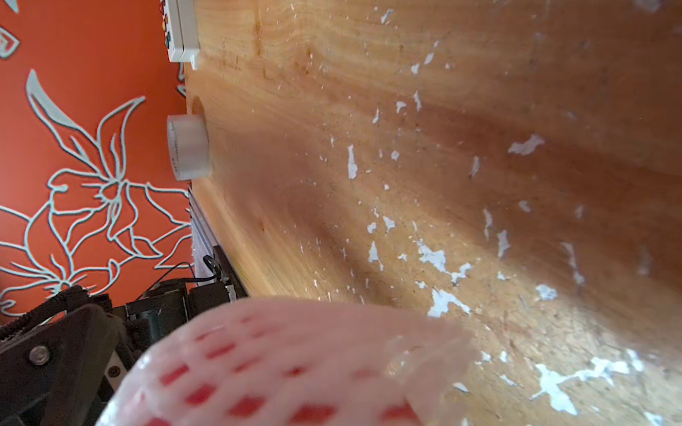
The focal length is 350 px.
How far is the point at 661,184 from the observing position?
4.48 inches

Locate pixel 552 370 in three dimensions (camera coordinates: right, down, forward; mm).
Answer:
(77, 56, 142)

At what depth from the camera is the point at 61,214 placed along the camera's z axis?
1.878ft

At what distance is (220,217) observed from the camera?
1.685 feet

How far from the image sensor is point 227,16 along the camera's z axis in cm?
36.6

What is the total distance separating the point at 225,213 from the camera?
1.579 feet

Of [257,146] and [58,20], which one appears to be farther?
[58,20]

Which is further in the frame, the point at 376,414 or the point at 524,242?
the point at 524,242

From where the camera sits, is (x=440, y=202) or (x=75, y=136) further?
(x=75, y=136)

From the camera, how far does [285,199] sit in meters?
0.309

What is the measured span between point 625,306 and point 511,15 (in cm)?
9.7

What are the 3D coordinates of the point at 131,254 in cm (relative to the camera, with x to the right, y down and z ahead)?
(-45.7, 8.4, 68.1)

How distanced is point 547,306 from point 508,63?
0.084m

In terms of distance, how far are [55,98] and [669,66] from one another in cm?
69.8

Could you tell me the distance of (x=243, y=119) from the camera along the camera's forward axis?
0.369 meters

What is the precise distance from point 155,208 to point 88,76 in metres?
0.254

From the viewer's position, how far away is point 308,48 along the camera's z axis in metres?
0.248
